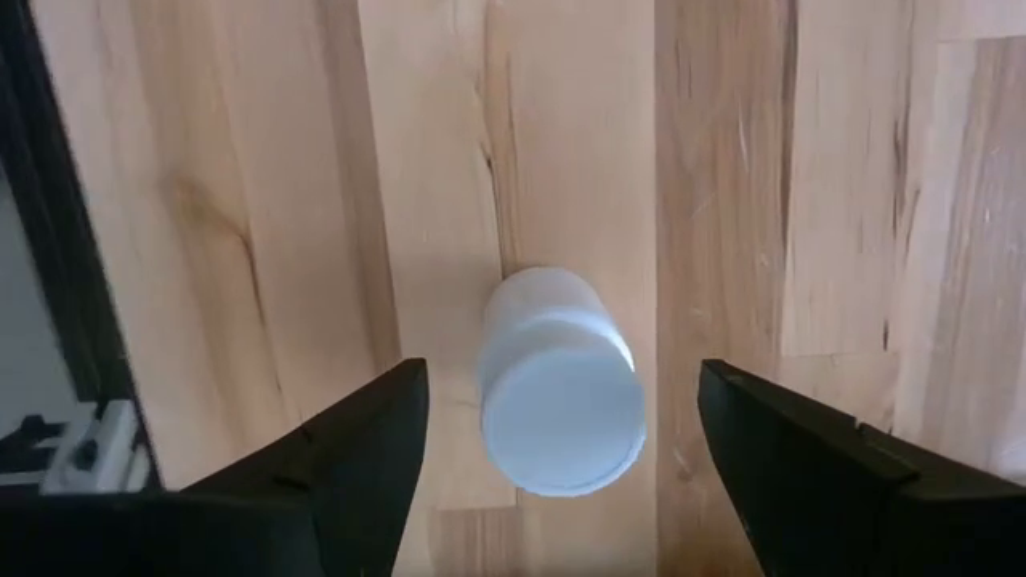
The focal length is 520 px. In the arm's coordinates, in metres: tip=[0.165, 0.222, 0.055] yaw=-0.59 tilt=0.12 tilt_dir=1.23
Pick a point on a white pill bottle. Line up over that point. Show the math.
White pill bottle: pixel (560, 382)
Where the gripper would land: (572, 377)
Error right in the picture ≈ -0.003 m
Error up in the picture ≈ -0.001 m
Picture right, in the arm's axes = (cos(yaw), sin(yaw)) = (cos(-0.59), sin(-0.59)) = (0.831, -0.556)
Picture up, in the arm's axes = (-sin(yaw), cos(yaw)) = (0.556, 0.831)
Move = error right × picture right + error up × picture up = -0.003 × (0.831, -0.556) + (-0.001) × (0.556, 0.831) = (-0.003, 0.001) m
Goal = tip + move = (0.165, 0.222) + (-0.003, 0.001) = (0.162, 0.223) m
Distance to move = √((-0.003)² + 0.001²) = 0.003 m
Lined up before the move (within 0.02 m)? 0.003 < 0.02, so yes
